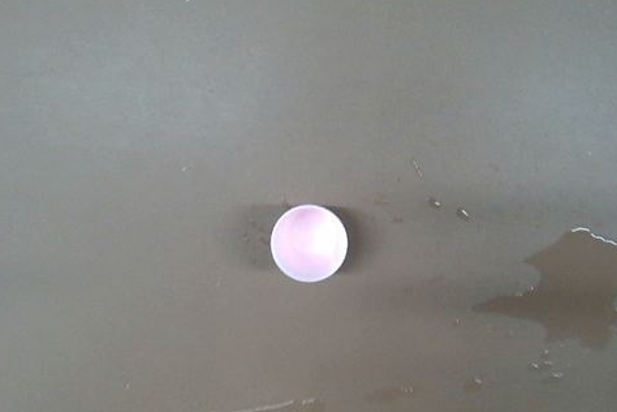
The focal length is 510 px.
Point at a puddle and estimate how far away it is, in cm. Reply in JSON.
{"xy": [587, 267], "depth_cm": 58.0}
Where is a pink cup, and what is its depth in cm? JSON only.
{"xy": [309, 239], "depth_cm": 58.2}
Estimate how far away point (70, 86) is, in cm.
55.4
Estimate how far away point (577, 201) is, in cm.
56.2
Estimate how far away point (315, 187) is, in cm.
57.2
